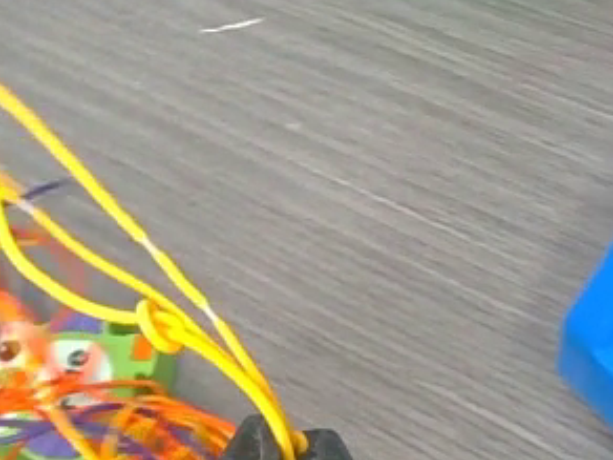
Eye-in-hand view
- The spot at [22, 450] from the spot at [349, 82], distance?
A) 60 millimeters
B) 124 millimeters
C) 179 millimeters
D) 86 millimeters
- C)
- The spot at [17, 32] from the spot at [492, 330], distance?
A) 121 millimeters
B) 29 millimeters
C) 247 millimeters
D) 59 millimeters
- C)
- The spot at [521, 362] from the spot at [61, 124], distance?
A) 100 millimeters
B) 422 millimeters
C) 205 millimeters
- C)
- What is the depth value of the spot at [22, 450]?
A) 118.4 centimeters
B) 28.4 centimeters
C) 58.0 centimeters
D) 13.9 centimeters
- B)
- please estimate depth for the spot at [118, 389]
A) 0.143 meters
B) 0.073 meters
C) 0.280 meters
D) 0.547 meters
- C)
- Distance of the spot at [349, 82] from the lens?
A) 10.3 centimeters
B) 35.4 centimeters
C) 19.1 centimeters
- B)
